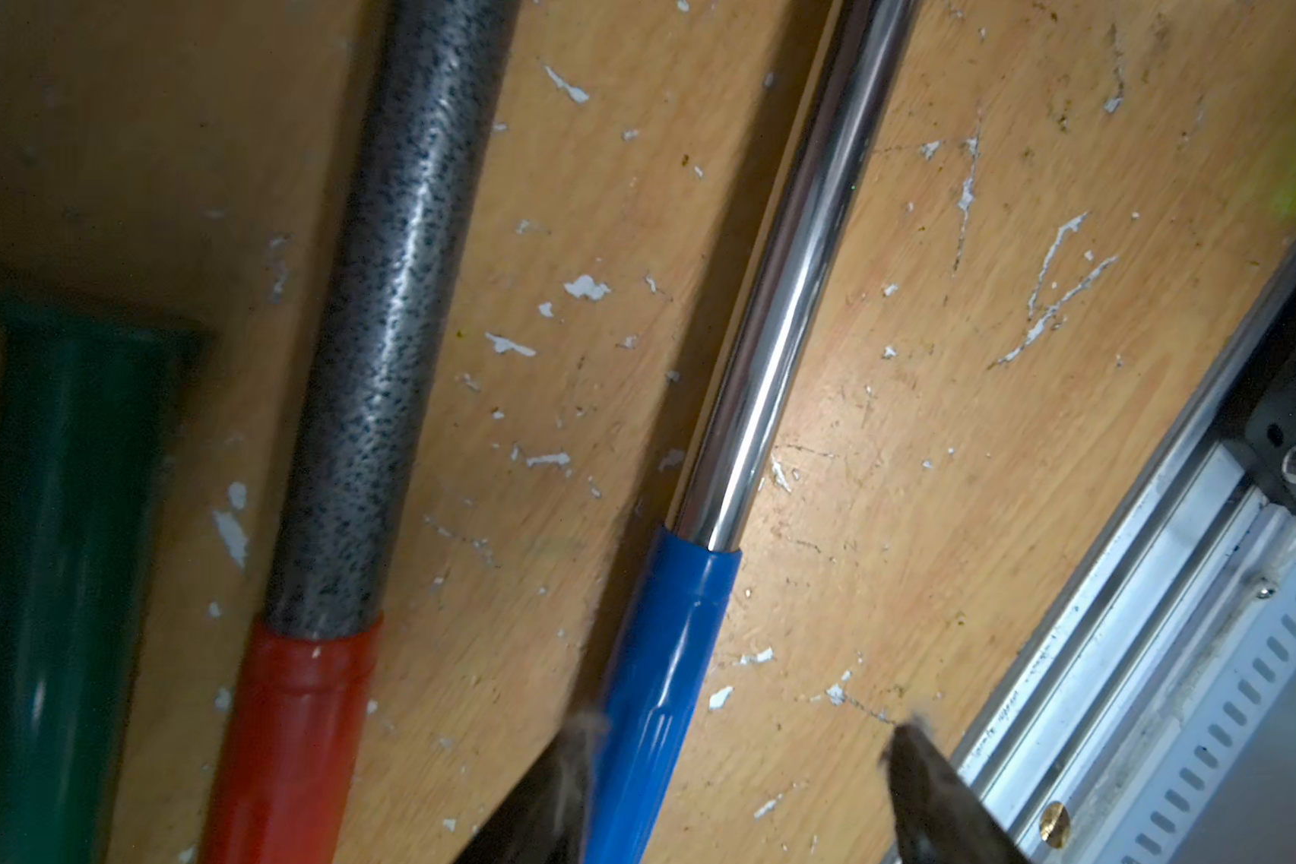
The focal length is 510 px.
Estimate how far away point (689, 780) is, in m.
0.171
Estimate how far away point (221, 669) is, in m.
0.130
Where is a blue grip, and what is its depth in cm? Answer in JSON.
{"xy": [682, 593], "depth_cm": 13.8}
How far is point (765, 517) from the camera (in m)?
0.161
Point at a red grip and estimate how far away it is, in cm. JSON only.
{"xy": [287, 761], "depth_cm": 11.3}
